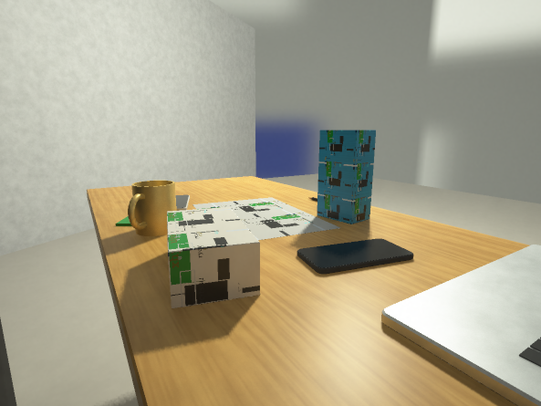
The depth of the phone @ (x=353, y=255) is 42.9 cm.
The z-distance from the camera to the spot at (x=420, y=290) is 35.4 cm.
Taking depth into account, the phone @ (x=353, y=255) and the box @ (x=346, y=174) are 20.8 cm apart.
The distance from the camera to the spot at (x=511, y=264) comes out to 39.7 cm.
In terms of distance to the camera, between the spot at (x=116, y=248) and the box @ (x=346, y=174) the larger belongs to the box @ (x=346, y=174).
The distance from the camera to the spot at (x=311, y=223) comes out to 60.9 cm.
Taking depth into account, the spot at (x=511, y=264) and the spot at (x=71, y=277) are 213.3 cm apart.
